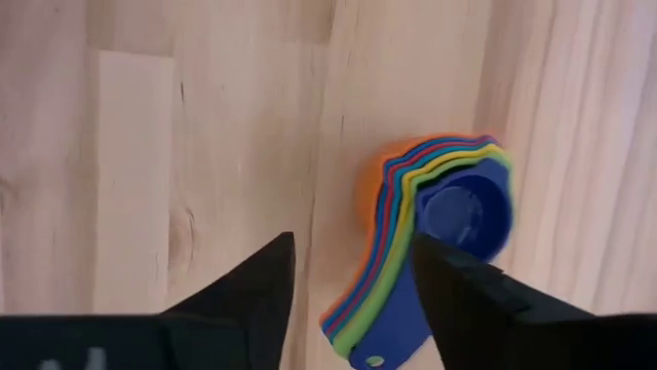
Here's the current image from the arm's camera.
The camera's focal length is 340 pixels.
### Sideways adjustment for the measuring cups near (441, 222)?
5.1 centimeters to the right.

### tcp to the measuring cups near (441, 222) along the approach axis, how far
Roughly 6.4 centimeters.

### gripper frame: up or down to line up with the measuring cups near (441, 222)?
Down.

